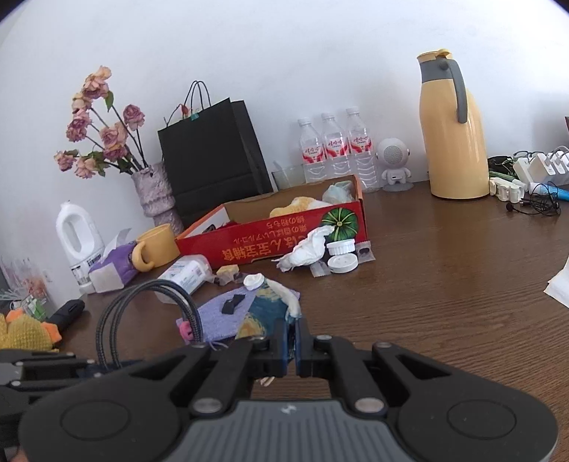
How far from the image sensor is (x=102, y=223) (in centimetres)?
98.7

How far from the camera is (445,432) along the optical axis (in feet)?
0.12

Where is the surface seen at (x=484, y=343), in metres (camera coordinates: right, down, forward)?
(0.167, 0.089, 0.170)

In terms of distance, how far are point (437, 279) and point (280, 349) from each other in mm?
252

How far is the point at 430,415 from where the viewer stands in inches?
1.73

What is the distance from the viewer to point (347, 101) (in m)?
0.66

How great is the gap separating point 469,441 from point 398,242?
37.7 centimetres

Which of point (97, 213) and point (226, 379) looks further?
point (97, 213)

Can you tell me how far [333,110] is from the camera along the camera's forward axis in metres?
0.68

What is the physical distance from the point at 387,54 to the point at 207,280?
70.2 cm

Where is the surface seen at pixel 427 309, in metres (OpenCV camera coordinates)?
(0.140, 0.074, 0.237)

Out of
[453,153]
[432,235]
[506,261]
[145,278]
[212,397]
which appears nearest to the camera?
[212,397]

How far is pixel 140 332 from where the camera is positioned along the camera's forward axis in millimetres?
341

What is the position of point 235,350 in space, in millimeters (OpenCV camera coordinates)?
(-16, 40, 85)

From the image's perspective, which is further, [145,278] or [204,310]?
[145,278]

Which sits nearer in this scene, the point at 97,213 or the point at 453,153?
the point at 453,153

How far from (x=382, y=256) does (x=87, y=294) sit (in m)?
0.69

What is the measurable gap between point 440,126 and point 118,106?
99.0 centimetres

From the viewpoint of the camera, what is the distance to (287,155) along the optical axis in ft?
2.47

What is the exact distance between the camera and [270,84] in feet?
2.25

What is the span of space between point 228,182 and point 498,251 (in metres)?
0.61

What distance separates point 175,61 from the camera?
703 millimetres

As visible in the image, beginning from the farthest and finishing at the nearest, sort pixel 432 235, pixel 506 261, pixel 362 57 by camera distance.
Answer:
pixel 362 57 > pixel 432 235 > pixel 506 261
